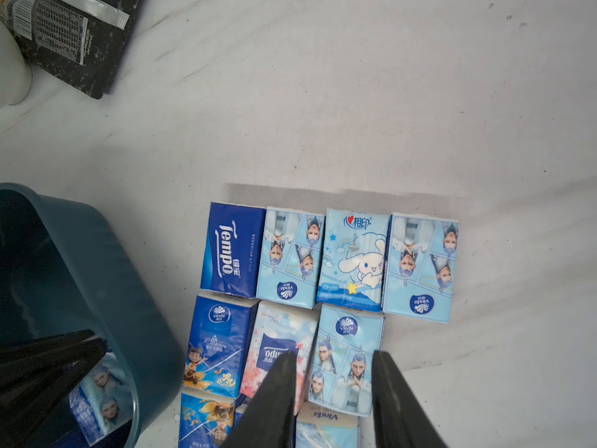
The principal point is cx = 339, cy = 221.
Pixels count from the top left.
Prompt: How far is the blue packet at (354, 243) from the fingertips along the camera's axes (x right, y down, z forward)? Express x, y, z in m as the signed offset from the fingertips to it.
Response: (0.017, -0.035, 0.105)

